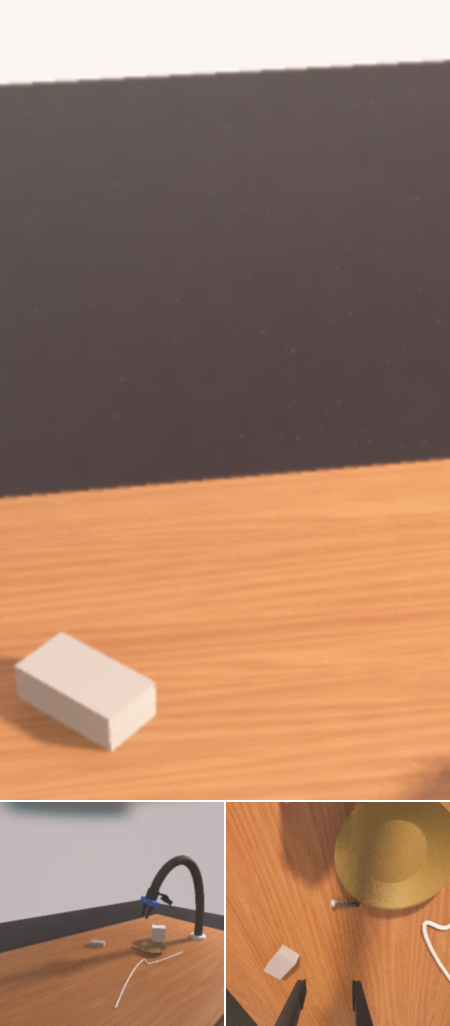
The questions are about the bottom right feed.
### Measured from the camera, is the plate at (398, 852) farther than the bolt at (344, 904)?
No.

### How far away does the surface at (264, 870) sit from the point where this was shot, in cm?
30.3 centimeters.

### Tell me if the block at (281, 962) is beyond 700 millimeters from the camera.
No.

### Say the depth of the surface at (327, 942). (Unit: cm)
37.2 centimeters.

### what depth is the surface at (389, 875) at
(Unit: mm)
264 millimeters.

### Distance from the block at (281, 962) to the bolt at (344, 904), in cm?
19.8 centimeters.

